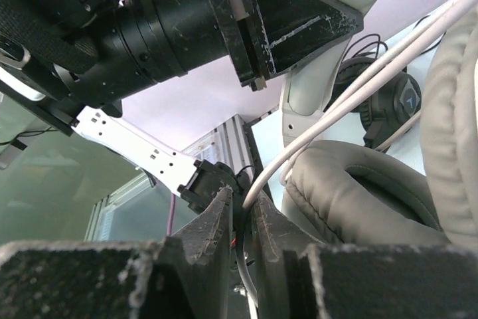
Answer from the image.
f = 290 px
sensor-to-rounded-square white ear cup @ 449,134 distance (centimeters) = 9.2
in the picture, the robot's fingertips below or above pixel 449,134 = below
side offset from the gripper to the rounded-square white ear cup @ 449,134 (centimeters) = right 6.8
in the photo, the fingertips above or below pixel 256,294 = above
